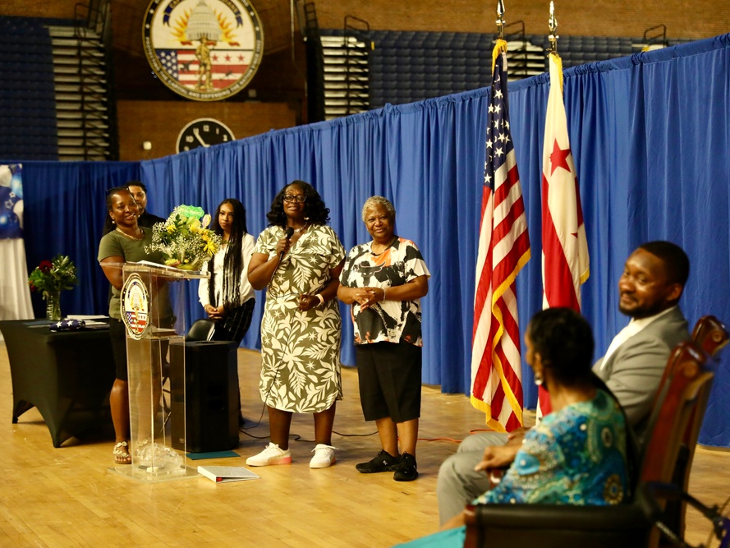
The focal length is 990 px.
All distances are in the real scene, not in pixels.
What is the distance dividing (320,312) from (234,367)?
938 millimetres

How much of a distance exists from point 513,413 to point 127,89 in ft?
37.5

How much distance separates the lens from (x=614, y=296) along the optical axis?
5986mm

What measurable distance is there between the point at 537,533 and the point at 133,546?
2.16 m

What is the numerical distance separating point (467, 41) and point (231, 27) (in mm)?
3637

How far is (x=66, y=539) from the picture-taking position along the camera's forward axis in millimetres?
4140

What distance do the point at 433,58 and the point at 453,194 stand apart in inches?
310

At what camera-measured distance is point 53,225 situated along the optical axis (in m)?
14.4

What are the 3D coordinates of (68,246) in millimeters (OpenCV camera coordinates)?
(-4304, -394, 14524)

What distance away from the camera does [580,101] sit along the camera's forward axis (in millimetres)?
6433

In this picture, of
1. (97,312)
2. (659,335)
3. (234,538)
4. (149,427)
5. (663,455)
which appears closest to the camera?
(663,455)

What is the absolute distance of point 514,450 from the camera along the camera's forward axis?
269 cm

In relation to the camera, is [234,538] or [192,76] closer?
[234,538]

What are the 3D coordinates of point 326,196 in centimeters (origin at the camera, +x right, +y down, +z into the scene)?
(-39, -77, 999)

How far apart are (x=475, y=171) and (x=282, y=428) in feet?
9.81

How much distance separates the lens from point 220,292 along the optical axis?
21.5 ft

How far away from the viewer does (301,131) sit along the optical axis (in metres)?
10.4

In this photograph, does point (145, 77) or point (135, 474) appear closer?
point (135, 474)

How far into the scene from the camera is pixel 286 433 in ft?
18.0

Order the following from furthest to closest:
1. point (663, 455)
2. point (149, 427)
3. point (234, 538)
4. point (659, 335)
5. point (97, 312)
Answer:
point (97, 312), point (149, 427), point (234, 538), point (659, 335), point (663, 455)

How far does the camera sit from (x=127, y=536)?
4155 mm

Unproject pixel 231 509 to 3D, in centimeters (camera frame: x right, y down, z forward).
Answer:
(-61, 107, 453)

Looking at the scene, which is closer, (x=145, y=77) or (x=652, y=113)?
(x=652, y=113)
